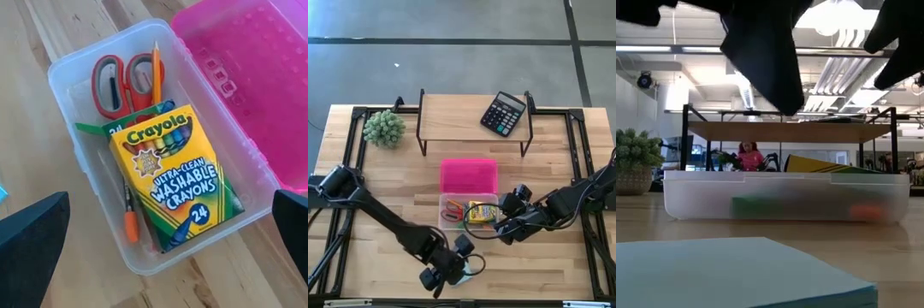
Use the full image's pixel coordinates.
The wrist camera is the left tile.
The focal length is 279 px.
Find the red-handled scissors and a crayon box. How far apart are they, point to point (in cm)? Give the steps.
Red-handled scissors: at (122, 81), depth: about 27.9 cm
Crayon box: at (168, 175), depth: about 20.7 cm
Difference across the image: about 9.7 cm
Depth difference = 27.9 - 20.7 = 7.2 cm
Distance = sqrt(difference across the image^2 + depth difference^2) = sqrt(9.7^2 + 7.2^2) = 12.1 cm
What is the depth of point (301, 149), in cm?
26.0
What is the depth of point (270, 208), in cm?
21.2
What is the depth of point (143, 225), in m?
0.25
